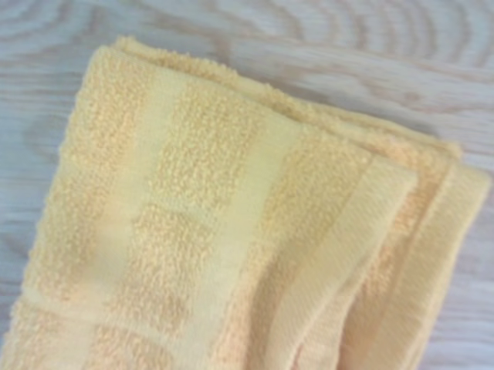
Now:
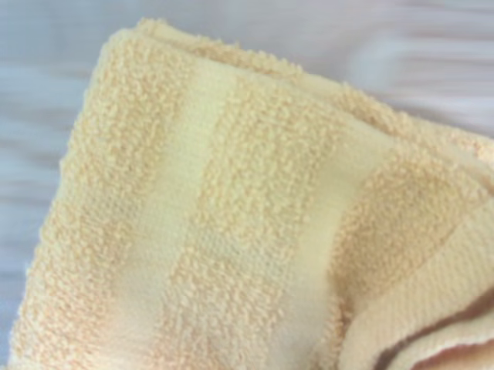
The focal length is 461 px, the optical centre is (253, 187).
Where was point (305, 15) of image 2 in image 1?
out of view
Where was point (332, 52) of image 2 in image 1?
out of view
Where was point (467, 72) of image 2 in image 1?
out of view
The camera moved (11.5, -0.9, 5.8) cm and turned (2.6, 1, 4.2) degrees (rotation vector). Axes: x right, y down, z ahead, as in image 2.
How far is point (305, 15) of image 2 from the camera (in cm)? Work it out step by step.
Match in image 1: out of view, so can't triangulate
Estimated depth ≈ 16.6 cm
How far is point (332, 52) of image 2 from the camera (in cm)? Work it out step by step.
Match in image 1: out of view, so can't triangulate
Estimated depth ≈ 16.6 cm
